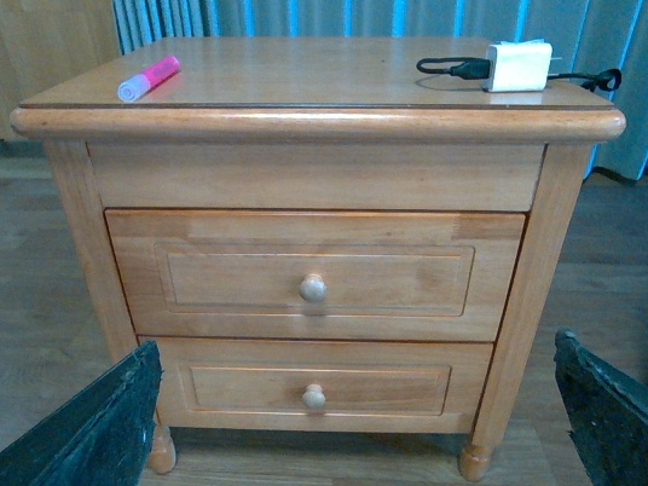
For the point at 412,374 versus the closed drawer near 316,277, the deeper object is the point at 412,374.
For the point at 602,305 versus the point at 116,261, the deeper object is the point at 602,305.
For the point at 290,388 versus the point at 470,262, the deeper object is the point at 290,388.
For the point at 401,400 versus the point at 376,128, the deeper object is the point at 401,400.
The distance from the closed drawer near 316,277 to the point at 470,262 is 14.5 cm.
